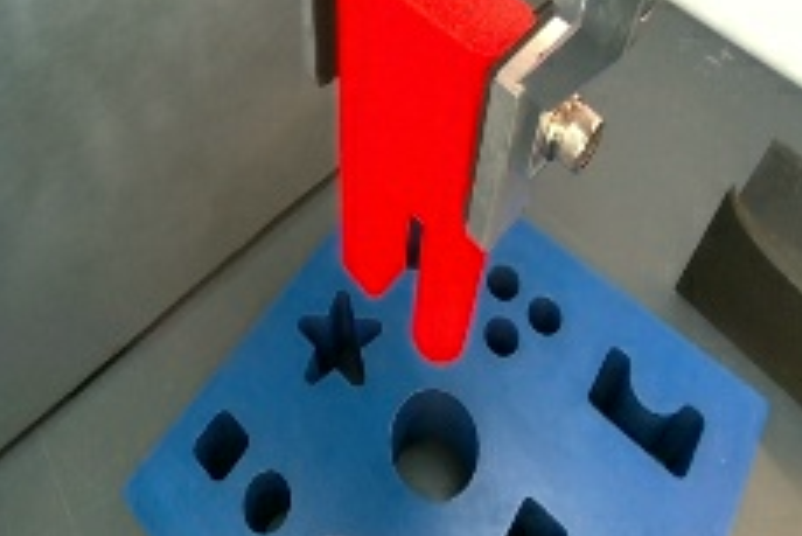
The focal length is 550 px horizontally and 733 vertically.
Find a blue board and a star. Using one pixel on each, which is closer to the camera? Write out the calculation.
Blue board: at (600, 460), depth ~ 26.2 cm
Star: at (341, 338), depth ~ 33.7 cm
Comparison: 26.2 < 33.7
Answer: blue board
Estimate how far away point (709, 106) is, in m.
0.44
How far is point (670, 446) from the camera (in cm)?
29.4
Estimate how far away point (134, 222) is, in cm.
34.8
